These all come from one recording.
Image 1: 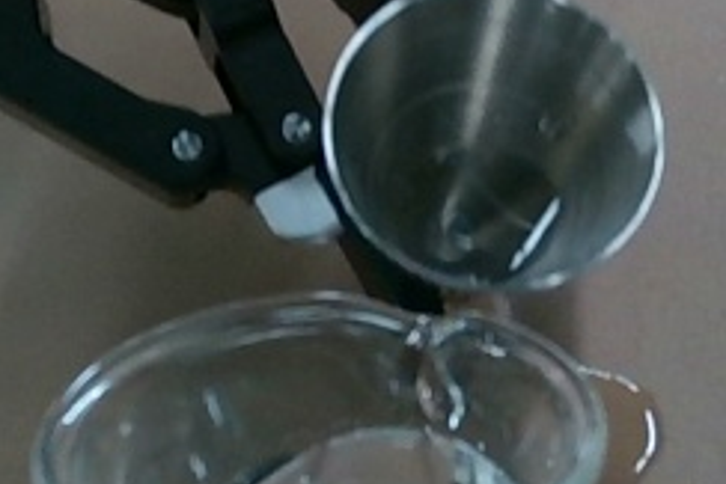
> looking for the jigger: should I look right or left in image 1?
Right.
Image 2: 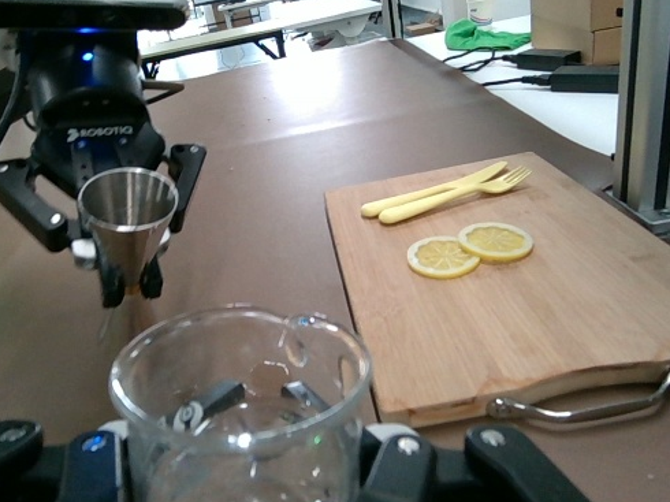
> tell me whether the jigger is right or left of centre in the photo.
Left.
